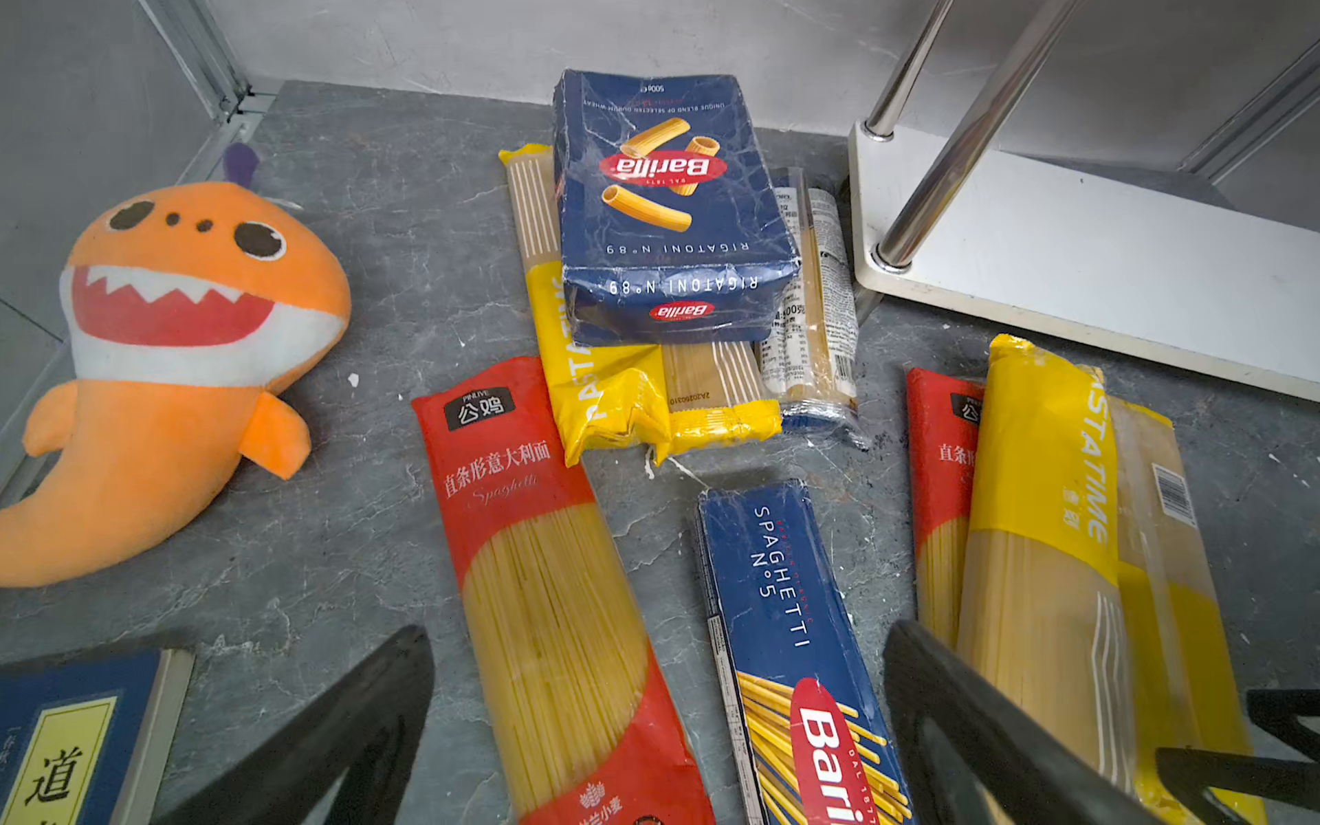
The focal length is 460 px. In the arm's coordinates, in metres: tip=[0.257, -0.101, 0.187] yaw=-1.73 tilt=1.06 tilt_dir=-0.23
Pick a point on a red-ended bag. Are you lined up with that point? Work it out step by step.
Red-ended bag: at (584, 717)
Going straight down, the gripper lands at: (618, 693)
Error right in the image ≈ -0.016 m
Error up in the image ≈ -0.009 m
Image right, in the arm's axes = (cos(yaw), sin(yaw)) = (cos(-1.73), sin(-1.73)) = (-0.159, -0.987)
Image up, in the arm's axes = (-sin(yaw), cos(yaw)) = (0.987, -0.159)
Move = error right × image right + error up × image up = -0.016 × (-0.159, -0.987) + (-0.009) × (0.987, -0.159) = (-0.006, 0.017) m
Goal = tip + move = (0.257, -0.101) + (-0.006, 0.017) = (0.251, -0.084) m
Distance to move = √((-0.006)² + 0.017²) = 0.018 m
Lined up (within 0.02 m)? 0.018 < 0.02, so yes
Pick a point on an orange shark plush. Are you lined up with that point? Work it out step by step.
Orange shark plush: at (203, 290)
Going straight down, the gripper lands at: (618, 693)
Error right in the image ≈ -0.217 m
Error up in the image ≈ 0.160 m
Image right, in the arm's axes = (cos(yaw), sin(yaw)) = (cos(-1.73), sin(-1.73)) = (-0.159, -0.987)
Image up, in the arm's axes = (-sin(yaw), cos(yaw)) = (0.987, -0.159)
Move = error right × image right + error up × image up = -0.217 × (-0.159, -0.987) + 0.160 × (0.987, -0.159) = (0.192, 0.189) m
Goal = tip + move = (0.257, -0.101) + (0.192, 0.189) = (0.449, 0.088) m
Distance to move = √(0.192² + 0.189²) = 0.269 m
Lined up (within 0.02 m)? 0.269 ≥ 0.02, so no
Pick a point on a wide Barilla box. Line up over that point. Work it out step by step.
Wide Barilla box: at (680, 247)
Going straight down, the gripper lands at: (618, 693)
Error right in the image ≈ 0.026 m
Error up in the image ≈ 0.213 m
Image right, in the arm's axes = (cos(yaw), sin(yaw)) = (cos(-1.73), sin(-1.73)) = (-0.159, -0.987)
Image up, in the arm's axes = (-sin(yaw), cos(yaw)) = (0.987, -0.159)
Move = error right × image right + error up × image up = 0.026 × (-0.159, -0.987) + 0.213 × (0.987, -0.159) = (0.206, -0.060) m
Goal = tip + move = (0.257, -0.101) + (0.206, -0.060) = (0.463, -0.161) m
Distance to move = √(0.206² + (-0.060)²) = 0.215 m
Lined up to begin with (within 0.02 m)? 0.215 ≥ 0.02, so no
